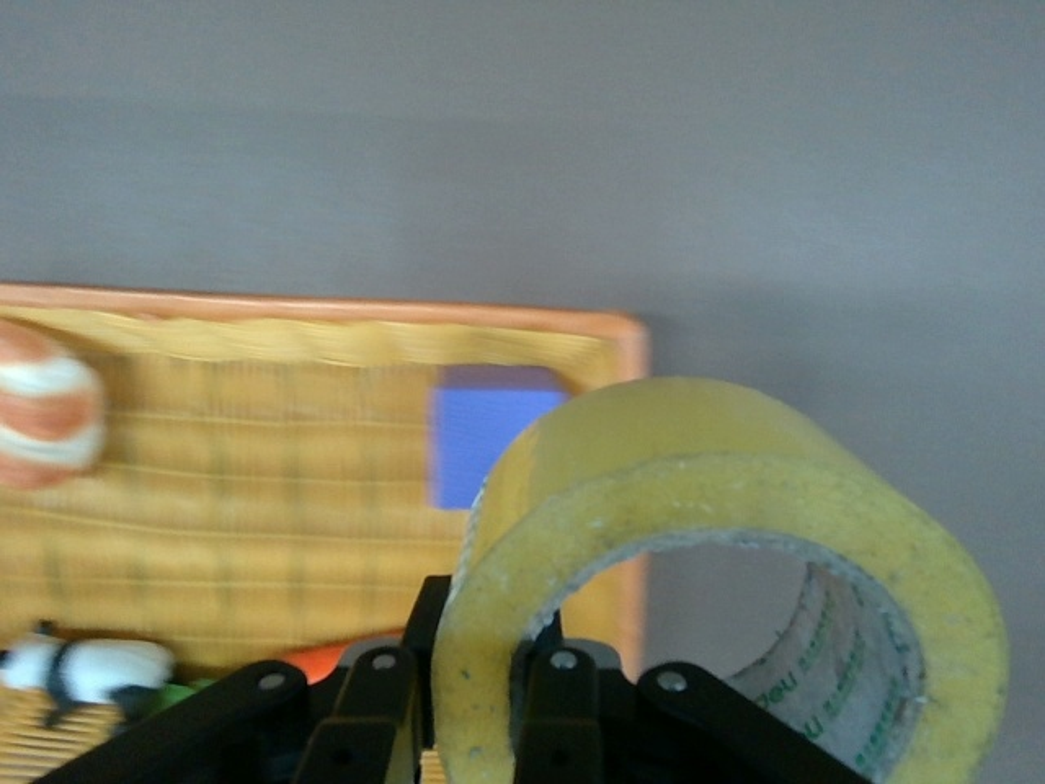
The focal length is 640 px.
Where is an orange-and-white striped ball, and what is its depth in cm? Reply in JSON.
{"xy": [44, 405], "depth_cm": 30.1}
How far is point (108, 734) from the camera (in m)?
0.36
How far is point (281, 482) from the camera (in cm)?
36.4
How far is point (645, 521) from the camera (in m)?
0.11
